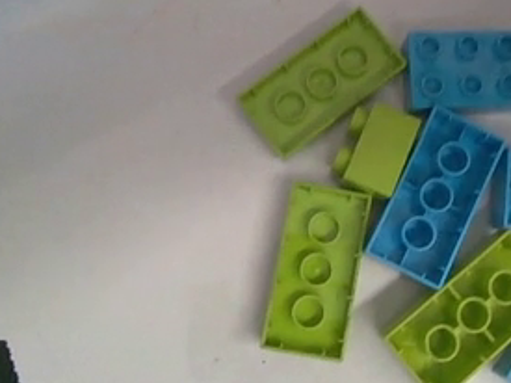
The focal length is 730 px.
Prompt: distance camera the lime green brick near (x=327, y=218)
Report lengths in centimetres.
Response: 28.5cm

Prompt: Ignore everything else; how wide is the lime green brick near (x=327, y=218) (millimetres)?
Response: 30mm

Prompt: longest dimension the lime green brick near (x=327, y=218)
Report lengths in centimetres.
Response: 6.2cm

